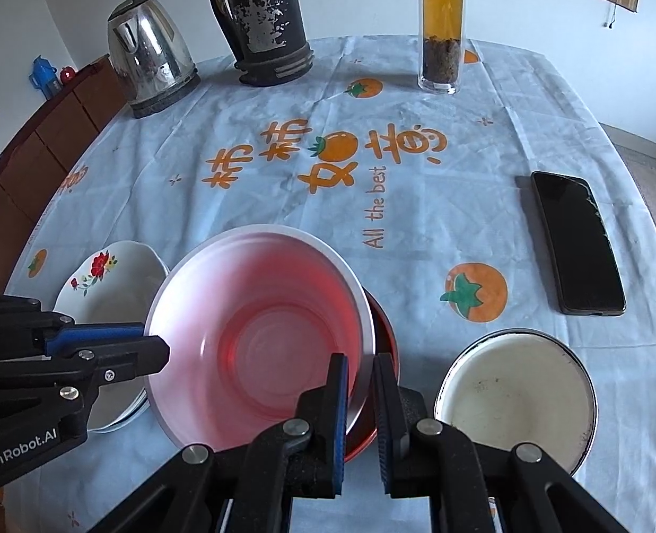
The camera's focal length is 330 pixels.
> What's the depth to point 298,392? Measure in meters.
I'd say 0.171 m.
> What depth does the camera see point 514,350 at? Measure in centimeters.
Close to 18.0 cm.
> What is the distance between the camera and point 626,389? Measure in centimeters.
Estimated at 16.8 cm.
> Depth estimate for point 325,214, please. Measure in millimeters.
About 307 mm from the camera.
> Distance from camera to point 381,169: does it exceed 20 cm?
yes
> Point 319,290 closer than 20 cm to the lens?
yes
